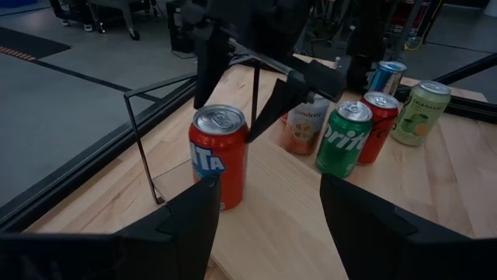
<question>Would the green can at (349, 125) be in the half of this photo touching the neighbouring image if the neighbour went on the right?</question>
<answer>Yes</answer>
<question>If the orange soda can at (299, 138) is struck on the side facing toward the red cylindrical aluminium can at (218, 132), which way does it get knocked from the camera's view, left or right?</question>
<answer>Right</answer>
<question>Would pushing the red cylindrical aluminium can at (218, 132) to the right, as seen from the camera, move it toward the orange soda can at (299, 138)?</question>
<answer>Yes</answer>
<question>Suppose a cable pulls the orange soda can at (299, 138) and the red cylindrical aluminium can at (218, 132) toward the lens at the same speed. Does the red cylindrical aluminium can at (218, 132) arrive first?</question>
<answer>Yes</answer>
